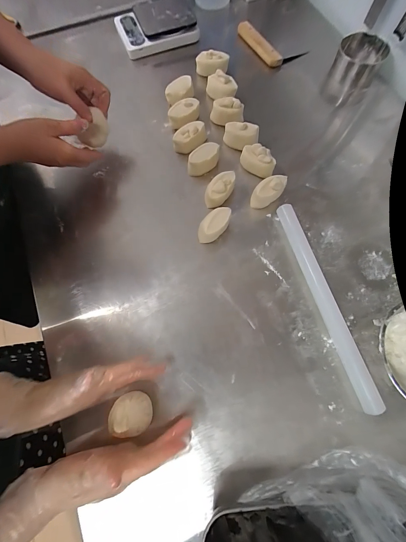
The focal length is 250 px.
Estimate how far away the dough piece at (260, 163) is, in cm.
45.1
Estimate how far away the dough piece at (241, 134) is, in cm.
47.5
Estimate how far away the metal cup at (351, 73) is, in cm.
53.4
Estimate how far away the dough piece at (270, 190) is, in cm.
42.8
